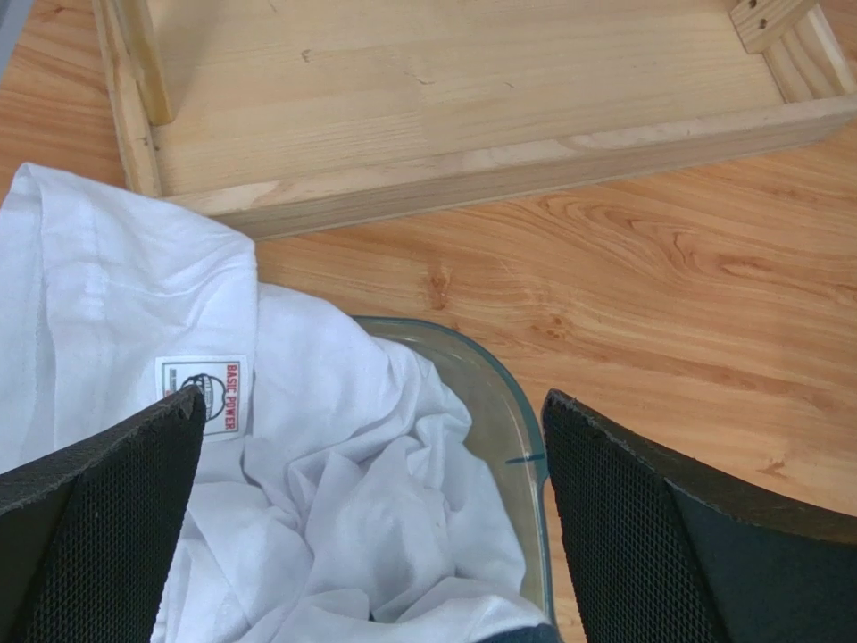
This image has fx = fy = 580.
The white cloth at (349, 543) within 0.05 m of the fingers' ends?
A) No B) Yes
A

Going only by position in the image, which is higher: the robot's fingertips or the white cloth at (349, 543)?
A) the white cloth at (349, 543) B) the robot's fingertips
B

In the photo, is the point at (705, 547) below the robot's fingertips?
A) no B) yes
B

